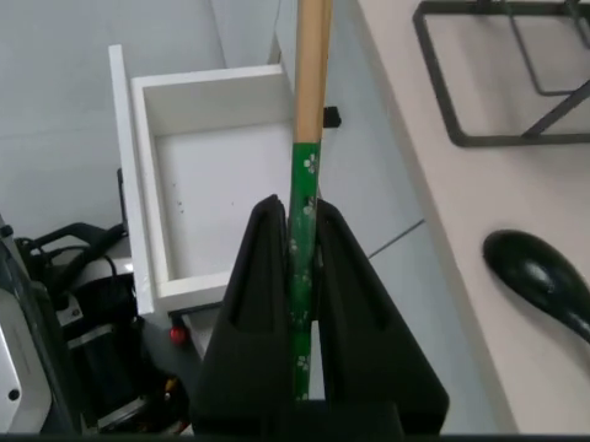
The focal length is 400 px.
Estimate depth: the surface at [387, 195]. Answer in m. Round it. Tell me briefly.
Close to 0.35 meters.
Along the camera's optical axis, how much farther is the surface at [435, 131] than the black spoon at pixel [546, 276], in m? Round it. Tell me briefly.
By about 0.05 meters.
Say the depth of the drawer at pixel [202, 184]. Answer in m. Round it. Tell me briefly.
Its depth is about 0.68 meters.
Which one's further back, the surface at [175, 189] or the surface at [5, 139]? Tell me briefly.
I'd go with the surface at [5, 139].
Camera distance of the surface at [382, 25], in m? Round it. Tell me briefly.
I'd estimate 0.30 meters.
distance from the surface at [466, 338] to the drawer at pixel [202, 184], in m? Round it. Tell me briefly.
I'd say 0.53 meters.
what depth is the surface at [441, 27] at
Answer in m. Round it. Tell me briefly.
The camera is 0.31 meters from the surface at [441, 27].
